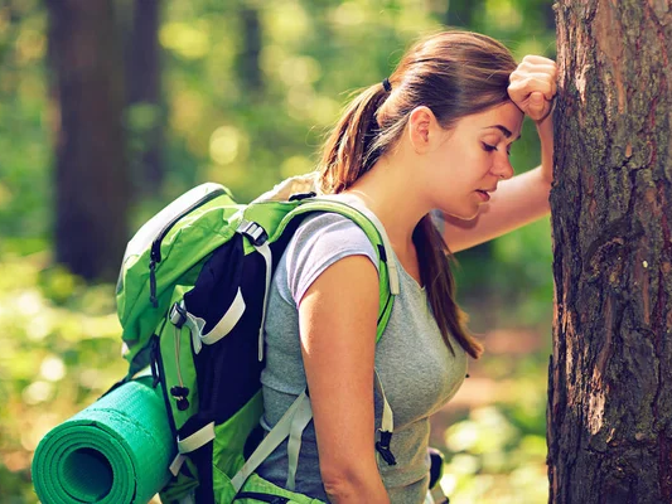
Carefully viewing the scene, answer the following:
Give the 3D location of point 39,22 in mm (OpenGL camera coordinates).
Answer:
(-4654, 3615, -13939)

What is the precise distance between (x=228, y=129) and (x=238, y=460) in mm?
15654

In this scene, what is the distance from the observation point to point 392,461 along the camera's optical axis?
2.32 meters

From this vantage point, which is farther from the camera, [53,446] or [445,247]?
[445,247]

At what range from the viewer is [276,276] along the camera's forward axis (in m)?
2.34

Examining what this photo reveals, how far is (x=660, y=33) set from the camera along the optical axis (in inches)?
79.3

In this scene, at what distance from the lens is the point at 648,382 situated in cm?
209

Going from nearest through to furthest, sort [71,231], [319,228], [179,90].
[319,228], [71,231], [179,90]

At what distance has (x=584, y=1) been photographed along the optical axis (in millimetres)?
2124

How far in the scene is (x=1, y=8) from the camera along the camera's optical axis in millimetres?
14160

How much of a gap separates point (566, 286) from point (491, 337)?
691cm

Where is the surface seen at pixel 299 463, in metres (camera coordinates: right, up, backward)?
(-0.10, -0.57, -2.39)

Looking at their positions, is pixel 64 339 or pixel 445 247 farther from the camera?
pixel 64 339

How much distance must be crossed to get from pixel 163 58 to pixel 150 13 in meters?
1.76

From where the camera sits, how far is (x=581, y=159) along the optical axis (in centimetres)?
214

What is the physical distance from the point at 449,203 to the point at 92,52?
6920mm

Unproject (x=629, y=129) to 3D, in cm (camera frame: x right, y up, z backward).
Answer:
(69, 29, -205)

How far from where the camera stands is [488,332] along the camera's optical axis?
9.13 m

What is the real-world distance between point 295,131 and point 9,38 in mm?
5560

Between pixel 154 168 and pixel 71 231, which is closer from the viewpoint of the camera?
pixel 71 231

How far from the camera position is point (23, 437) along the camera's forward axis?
502cm

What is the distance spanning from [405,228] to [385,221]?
83 mm

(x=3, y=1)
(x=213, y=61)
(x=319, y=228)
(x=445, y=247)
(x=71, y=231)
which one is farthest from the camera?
(x=213, y=61)
